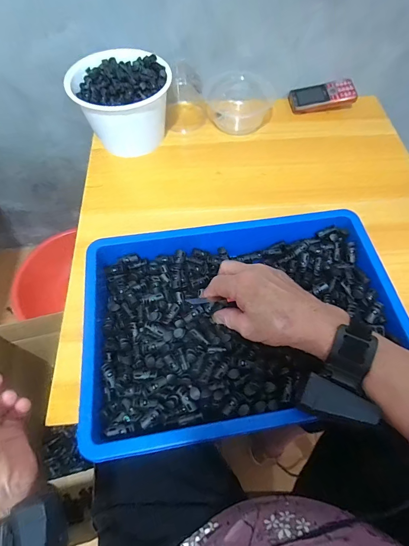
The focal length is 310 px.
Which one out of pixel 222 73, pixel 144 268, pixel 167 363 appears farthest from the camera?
pixel 222 73

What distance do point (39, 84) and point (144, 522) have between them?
72.5 centimetres

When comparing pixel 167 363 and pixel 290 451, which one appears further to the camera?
pixel 290 451

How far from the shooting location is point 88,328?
1.161ft

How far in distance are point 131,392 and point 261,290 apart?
0.175 metres

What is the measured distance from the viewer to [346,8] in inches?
20.78

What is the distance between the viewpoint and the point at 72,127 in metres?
0.692

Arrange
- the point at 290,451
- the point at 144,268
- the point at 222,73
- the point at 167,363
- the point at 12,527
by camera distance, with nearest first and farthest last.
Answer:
the point at 12,527
the point at 167,363
the point at 144,268
the point at 222,73
the point at 290,451

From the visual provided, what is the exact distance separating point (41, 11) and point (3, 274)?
0.804m

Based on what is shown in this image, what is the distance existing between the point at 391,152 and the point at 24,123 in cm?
74.7

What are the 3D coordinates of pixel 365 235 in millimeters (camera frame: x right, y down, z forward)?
(216, -50, 411)

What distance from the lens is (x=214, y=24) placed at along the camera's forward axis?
0.535 meters

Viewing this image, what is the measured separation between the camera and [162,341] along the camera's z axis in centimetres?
36.4

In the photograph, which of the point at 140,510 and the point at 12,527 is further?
the point at 140,510

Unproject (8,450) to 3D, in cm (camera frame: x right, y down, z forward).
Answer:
(-18.4, 16.6, 30.7)

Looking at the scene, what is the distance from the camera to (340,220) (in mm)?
431

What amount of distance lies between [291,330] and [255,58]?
0.541 meters

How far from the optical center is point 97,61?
0.539 metres

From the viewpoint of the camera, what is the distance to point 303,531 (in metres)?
0.330

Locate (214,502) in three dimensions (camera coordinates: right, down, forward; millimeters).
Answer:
(14, 297, 417)

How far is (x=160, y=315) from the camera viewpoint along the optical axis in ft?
1.246

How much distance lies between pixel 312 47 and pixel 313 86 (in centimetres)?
7.4

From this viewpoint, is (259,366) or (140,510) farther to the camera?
(140,510)
